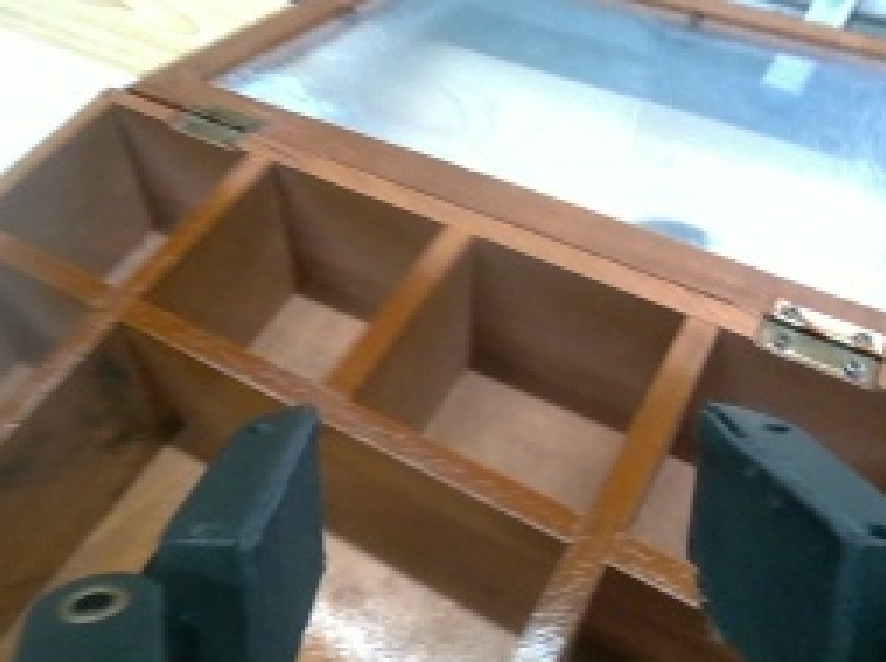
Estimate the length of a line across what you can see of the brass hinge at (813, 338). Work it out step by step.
Physical span ≈ 2.5 cm
Edge pixels: (766, 321), (881, 363)
Span in pixels = √((881 - 766)² + (363 - 321)²) = 122 px
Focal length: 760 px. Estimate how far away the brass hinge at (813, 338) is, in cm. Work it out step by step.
Depth = focal length × physical span / span in pixels = 760 × 2.5 / 122 = 15.6 cm
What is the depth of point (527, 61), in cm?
31.5
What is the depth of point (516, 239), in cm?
18.7
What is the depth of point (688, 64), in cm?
30.4
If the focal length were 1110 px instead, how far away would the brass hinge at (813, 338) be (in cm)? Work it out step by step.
Depth = focal length × physical span / span in pixels = 1110 × 2.5 / 122 = 22.7 cm
